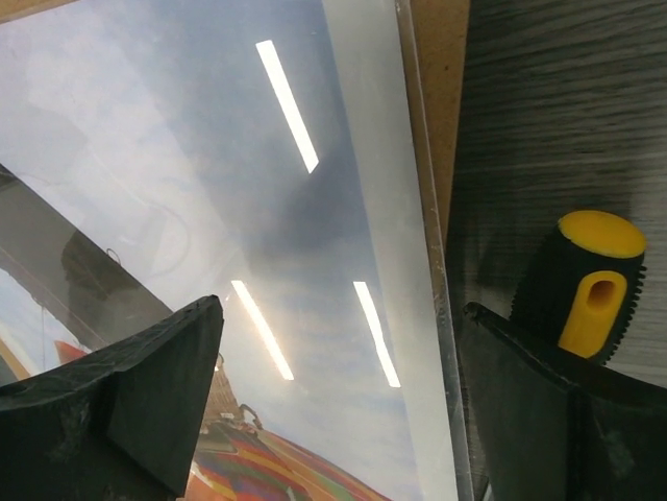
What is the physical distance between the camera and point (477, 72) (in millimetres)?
126

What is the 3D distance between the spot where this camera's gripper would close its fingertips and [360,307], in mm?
11

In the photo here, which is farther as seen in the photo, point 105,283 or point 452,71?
point 105,283

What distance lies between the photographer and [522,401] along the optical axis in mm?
93

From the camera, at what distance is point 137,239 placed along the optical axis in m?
0.19

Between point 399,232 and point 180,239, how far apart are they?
0.09 m

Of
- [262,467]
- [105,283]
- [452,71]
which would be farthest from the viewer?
[262,467]

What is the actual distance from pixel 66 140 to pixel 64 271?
8.2 cm

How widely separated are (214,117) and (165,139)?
0.02 meters

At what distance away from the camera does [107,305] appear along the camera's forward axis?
0.23 m

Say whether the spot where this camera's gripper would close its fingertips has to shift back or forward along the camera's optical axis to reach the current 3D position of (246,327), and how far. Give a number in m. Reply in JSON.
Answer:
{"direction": "forward", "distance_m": 0.041}

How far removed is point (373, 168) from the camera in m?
0.13

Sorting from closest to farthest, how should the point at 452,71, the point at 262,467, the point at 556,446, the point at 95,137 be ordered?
the point at 556,446 < the point at 452,71 < the point at 95,137 < the point at 262,467

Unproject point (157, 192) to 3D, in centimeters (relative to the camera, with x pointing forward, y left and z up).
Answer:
(16.7, 6.4, 2.1)

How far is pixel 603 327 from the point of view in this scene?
0.369ft

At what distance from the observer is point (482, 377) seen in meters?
0.12

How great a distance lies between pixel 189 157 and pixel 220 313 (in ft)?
0.17

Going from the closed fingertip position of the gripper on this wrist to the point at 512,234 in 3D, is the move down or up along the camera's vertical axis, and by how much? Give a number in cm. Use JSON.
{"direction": "up", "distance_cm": 2.5}

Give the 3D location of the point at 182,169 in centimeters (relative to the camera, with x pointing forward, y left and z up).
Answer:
(15.6, 5.1, 2.8)

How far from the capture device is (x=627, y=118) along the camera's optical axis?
115 mm

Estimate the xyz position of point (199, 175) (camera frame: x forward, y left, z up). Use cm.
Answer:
(15.4, 4.5, 2.5)

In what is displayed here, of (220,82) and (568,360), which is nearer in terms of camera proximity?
(568,360)

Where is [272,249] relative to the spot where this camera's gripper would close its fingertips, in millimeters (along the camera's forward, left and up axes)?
(10, 23, 20)

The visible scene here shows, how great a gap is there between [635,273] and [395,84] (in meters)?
0.08

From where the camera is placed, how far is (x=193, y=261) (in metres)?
0.18

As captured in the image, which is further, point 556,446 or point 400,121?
point 400,121

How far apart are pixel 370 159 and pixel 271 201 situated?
39 millimetres
